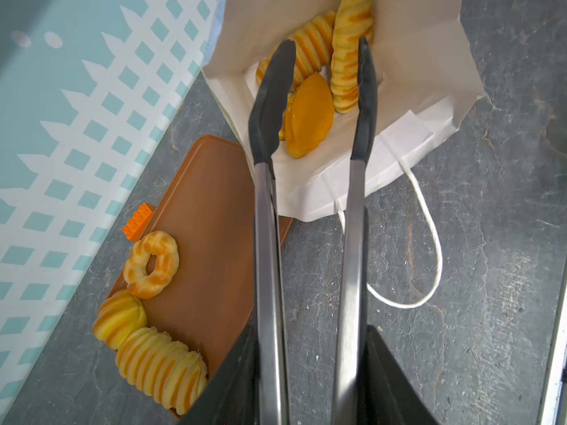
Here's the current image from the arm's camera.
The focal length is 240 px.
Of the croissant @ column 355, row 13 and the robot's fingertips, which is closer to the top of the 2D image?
the croissant @ column 355, row 13
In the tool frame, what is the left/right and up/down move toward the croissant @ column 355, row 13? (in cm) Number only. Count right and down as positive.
[+6.2, -15.4]
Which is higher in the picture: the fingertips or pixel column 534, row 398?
the fingertips
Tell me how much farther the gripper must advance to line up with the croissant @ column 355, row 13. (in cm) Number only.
30.2
